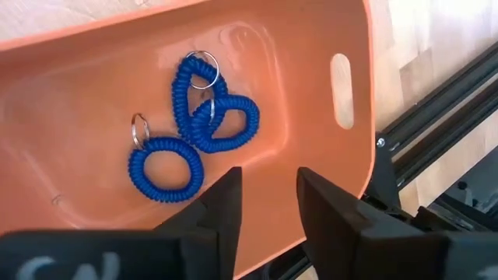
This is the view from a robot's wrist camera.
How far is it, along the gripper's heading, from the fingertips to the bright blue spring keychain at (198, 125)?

6.8 centimetres or so.

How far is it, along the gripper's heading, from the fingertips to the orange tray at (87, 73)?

5.6 centimetres or so.

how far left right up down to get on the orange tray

10.5 centimetres to the left and 4.0 centimetres up.

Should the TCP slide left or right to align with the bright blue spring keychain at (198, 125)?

Left.

